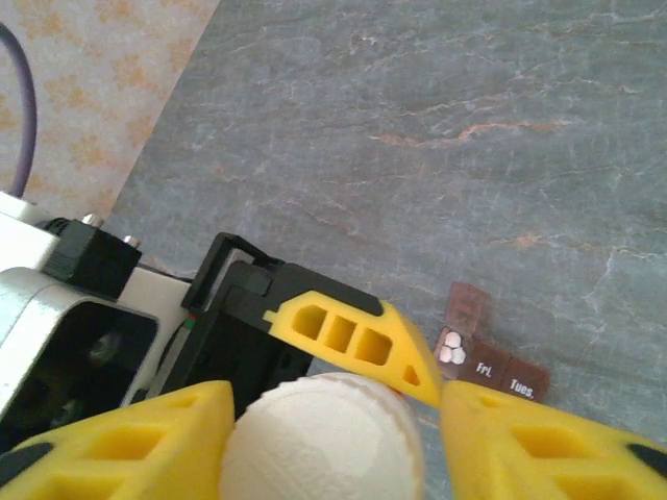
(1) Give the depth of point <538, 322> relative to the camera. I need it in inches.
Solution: Roughly 12.5 inches
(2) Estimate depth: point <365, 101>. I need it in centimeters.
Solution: Roughly 43.7 centimeters
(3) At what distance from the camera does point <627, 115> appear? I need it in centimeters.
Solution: Roughly 31.4 centimeters
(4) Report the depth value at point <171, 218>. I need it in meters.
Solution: Roughly 0.554 meters
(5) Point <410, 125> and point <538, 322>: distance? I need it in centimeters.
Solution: Roughly 21.8 centimeters
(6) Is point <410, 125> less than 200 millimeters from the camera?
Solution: No
